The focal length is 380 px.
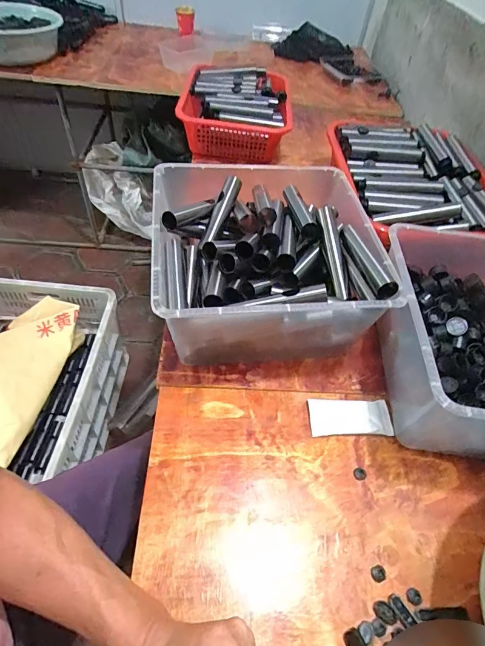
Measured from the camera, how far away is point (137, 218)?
1.54 meters

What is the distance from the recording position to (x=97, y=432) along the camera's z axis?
3.294ft

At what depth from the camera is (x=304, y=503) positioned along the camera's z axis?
0.43 m

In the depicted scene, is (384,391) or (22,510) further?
(384,391)

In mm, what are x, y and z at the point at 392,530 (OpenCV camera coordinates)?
(166, 230, 420)

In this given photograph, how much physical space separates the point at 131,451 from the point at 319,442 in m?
0.31

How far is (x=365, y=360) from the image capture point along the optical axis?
1.840 ft

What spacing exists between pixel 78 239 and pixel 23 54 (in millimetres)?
699

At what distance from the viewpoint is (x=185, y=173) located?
58.3 centimetres

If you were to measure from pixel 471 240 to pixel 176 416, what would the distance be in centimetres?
47.4

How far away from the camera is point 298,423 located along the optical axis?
0.49 meters

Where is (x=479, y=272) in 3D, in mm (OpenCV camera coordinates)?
(351, -75, 562)

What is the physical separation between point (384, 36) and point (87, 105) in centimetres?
113.1

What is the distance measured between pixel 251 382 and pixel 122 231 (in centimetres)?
129.7

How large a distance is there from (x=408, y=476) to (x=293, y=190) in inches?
17.61

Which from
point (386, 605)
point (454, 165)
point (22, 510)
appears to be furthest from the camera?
point (454, 165)

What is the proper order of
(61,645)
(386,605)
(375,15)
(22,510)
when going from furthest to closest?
1. (375,15)
2. (61,645)
3. (386,605)
4. (22,510)

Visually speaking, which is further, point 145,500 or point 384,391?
point 384,391

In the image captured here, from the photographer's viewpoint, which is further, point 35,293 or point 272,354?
point 35,293

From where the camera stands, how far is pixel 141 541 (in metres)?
0.39

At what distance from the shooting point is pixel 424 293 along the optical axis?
54.8 cm

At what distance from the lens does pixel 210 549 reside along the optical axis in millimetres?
397

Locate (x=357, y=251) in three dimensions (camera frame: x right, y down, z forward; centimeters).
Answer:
(16.5, -10.3, 54.2)
